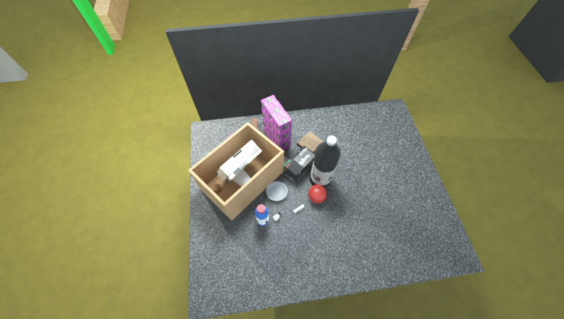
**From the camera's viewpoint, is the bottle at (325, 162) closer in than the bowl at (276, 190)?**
yes

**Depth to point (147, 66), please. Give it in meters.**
Its depth is about 2.38 metres.

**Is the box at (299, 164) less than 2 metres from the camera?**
yes

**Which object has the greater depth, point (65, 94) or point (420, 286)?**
It's point (65, 94).

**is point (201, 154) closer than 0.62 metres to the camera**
no

